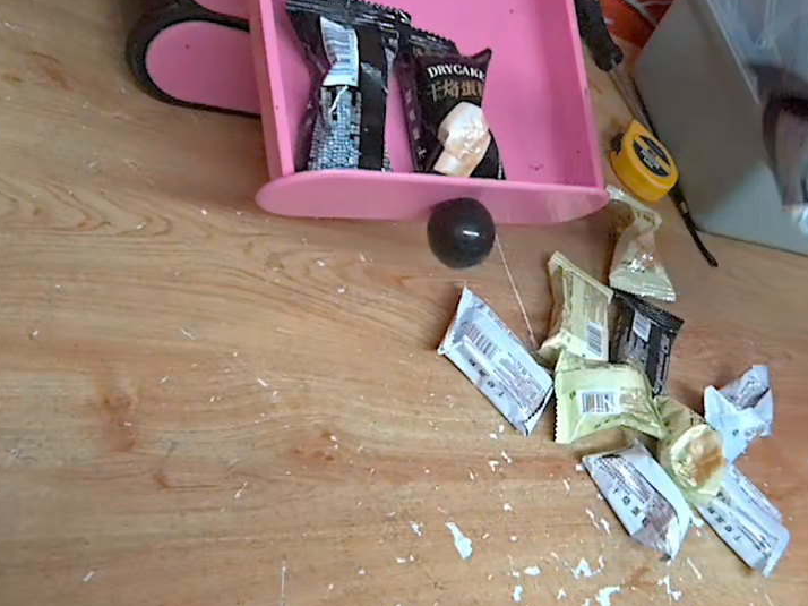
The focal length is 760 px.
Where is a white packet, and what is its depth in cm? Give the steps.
Location: (493, 359)
Edge pixels: (453, 319), (543, 408)
Size in pixels = √((543 − 453)² + (408 − 319)²) = 127 px
Physical size ≈ 7.0 cm
Distance = focal length × physical size ÷ size in pixels = 760 × 7.0 ÷ 127 = 41.9 cm
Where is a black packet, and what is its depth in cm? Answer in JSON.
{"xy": [350, 33], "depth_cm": 32.4}
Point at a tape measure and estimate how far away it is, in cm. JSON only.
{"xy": [644, 165], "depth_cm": 61.9}
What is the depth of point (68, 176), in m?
0.35
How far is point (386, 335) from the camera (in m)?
0.41
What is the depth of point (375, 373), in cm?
39.7
